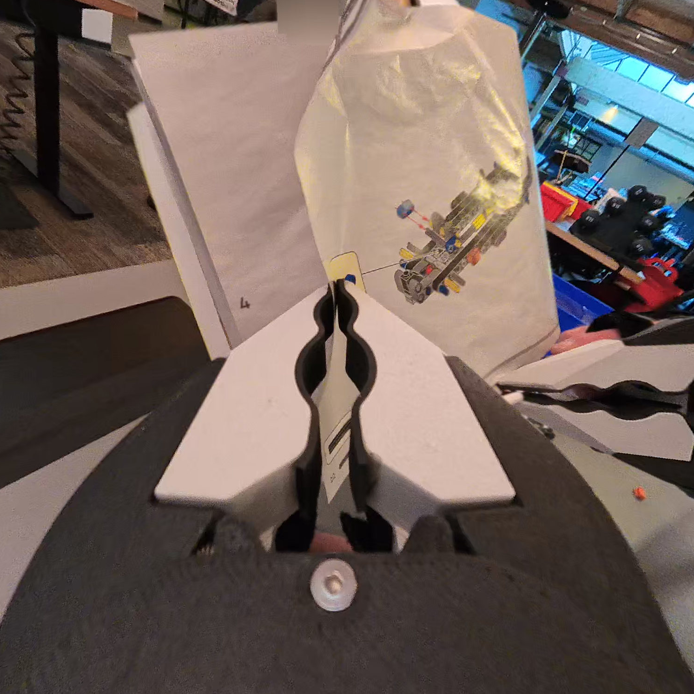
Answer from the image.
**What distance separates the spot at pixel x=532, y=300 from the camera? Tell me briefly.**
The depth is 235 millimetres.

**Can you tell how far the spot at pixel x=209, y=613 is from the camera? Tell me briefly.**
Approximately 48 millimetres.

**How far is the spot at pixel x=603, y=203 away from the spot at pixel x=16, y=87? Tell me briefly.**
roughly 3471 millimetres

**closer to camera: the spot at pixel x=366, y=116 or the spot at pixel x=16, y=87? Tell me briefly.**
The nearer one is the spot at pixel x=366, y=116.

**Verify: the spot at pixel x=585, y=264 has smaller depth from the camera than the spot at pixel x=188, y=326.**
no

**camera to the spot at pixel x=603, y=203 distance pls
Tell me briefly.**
Somewhere near 1865 millimetres.

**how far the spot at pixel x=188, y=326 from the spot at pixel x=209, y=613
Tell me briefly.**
My estimate is 381 millimetres.

